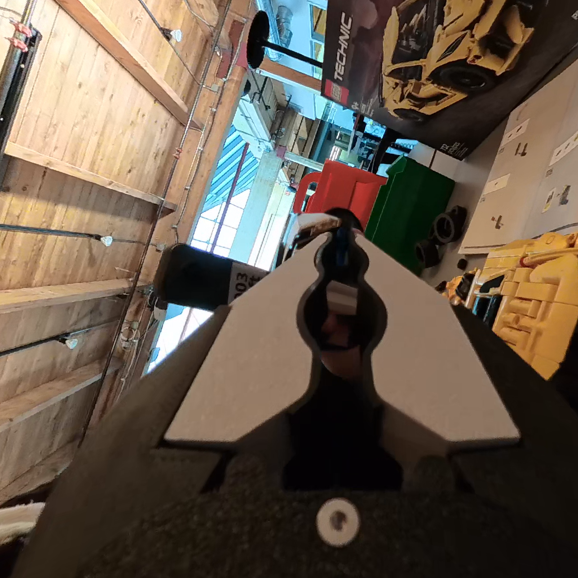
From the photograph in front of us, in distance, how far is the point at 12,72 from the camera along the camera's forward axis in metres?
2.46

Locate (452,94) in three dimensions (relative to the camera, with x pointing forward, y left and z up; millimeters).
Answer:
(435, -217, 256)

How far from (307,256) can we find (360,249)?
0.02 m

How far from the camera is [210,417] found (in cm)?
7.2

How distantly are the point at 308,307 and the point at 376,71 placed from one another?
488 mm

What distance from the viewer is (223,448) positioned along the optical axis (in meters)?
0.07

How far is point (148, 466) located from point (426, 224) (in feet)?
1.96

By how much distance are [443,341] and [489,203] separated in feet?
1.27

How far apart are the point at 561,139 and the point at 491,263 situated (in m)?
0.14

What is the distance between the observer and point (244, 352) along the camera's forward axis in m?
0.09

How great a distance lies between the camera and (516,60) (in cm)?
34.8

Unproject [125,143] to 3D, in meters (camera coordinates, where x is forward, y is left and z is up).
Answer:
(4.447, 1.809, 1.683)

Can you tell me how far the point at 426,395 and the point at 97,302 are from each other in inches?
220.58

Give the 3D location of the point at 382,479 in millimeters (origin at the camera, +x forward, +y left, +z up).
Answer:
(294, -80, -156)

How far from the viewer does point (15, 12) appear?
272.0 centimetres

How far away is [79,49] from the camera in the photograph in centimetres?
340.6

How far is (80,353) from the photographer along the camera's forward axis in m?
5.19

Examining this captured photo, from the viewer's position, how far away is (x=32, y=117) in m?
3.25
